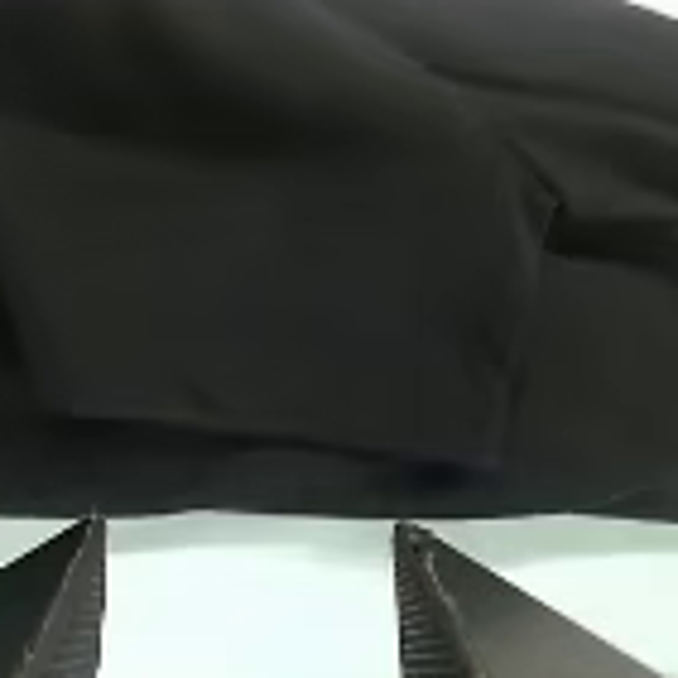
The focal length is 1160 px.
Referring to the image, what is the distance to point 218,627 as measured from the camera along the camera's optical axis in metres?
0.32

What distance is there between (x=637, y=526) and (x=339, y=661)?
115mm

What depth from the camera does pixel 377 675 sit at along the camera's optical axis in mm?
343

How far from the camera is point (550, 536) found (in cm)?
37.1

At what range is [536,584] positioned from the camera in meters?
0.37

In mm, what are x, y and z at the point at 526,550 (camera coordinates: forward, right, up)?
(367, 59, -67)

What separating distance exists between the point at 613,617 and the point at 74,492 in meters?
0.19

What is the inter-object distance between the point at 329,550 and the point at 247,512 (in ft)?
0.10

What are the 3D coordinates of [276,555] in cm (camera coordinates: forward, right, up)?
(32.8, -1.8, -6.2)

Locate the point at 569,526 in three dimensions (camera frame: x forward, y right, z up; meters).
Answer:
(0.375, 0.074, -0.061)

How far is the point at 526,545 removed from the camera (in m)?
0.37

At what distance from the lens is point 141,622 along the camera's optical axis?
0.31 metres

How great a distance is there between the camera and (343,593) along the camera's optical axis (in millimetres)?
338

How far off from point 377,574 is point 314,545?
0.02m

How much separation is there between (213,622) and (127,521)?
0.04 m

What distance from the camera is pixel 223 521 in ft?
1.05

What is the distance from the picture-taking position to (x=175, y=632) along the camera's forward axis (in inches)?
12.37

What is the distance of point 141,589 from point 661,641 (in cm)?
18.5
